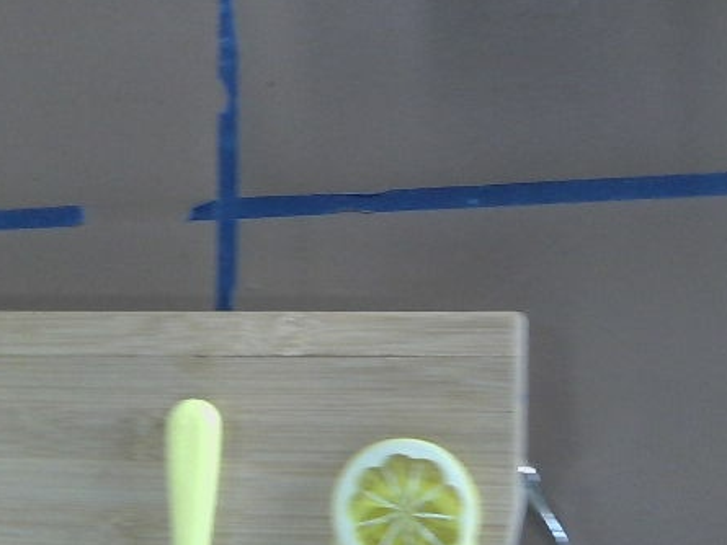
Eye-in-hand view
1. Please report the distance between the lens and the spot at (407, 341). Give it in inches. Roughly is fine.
13
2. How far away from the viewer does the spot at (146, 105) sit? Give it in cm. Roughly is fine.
36
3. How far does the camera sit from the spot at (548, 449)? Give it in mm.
320
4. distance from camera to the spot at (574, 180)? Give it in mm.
322
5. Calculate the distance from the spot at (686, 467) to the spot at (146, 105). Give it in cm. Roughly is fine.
29
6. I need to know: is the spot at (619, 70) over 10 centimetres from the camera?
Yep
